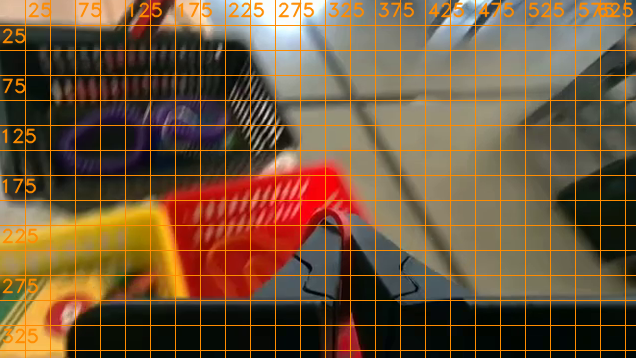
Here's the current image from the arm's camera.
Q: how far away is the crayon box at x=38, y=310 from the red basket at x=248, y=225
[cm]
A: 11 cm
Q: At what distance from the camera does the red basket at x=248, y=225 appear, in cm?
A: 22 cm
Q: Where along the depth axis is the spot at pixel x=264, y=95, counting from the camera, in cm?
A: 24 cm
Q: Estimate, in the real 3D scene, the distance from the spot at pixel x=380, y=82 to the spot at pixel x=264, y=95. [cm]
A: 209 cm
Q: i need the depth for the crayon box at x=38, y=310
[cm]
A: 14 cm
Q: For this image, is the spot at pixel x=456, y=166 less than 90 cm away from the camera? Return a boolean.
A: False
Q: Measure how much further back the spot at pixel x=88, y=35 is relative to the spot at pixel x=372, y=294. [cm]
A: 13 cm
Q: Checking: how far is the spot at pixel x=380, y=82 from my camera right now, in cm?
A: 220 cm
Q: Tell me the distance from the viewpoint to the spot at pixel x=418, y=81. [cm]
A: 240 cm
